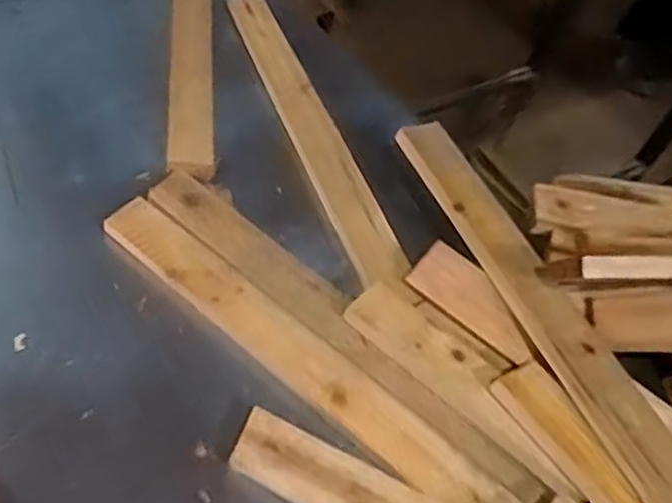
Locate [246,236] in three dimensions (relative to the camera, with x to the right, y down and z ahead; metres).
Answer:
(-0.091, -0.015, 0.731)

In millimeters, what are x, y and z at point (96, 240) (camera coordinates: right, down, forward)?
(-240, -11, 712)

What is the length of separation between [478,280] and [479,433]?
14.0 centimetres

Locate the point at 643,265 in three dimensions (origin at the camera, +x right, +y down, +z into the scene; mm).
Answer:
(243, 10, 627)

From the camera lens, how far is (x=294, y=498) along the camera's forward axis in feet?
1.859

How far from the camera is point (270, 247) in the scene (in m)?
0.729

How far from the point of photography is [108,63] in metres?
0.891

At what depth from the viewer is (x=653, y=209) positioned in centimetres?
79.0

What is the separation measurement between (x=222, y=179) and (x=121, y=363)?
0.237 metres

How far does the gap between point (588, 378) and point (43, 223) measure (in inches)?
20.88

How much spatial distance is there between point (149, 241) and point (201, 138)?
161 millimetres

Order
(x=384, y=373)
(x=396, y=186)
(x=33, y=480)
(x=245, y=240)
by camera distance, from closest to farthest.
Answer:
1. (x=33, y=480)
2. (x=384, y=373)
3. (x=245, y=240)
4. (x=396, y=186)

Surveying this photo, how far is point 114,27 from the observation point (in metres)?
0.926

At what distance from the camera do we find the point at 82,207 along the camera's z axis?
0.741 m

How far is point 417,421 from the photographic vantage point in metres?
0.631

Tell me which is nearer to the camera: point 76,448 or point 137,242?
point 76,448

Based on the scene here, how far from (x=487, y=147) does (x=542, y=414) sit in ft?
3.484

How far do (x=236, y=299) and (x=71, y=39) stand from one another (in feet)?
1.496

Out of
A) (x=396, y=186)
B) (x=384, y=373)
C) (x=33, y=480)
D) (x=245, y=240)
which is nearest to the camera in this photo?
(x=33, y=480)

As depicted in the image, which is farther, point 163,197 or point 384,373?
point 163,197

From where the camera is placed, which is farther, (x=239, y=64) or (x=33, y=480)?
(x=239, y=64)

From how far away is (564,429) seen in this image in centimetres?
61.1

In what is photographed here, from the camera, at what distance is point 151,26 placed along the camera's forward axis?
0.947 meters
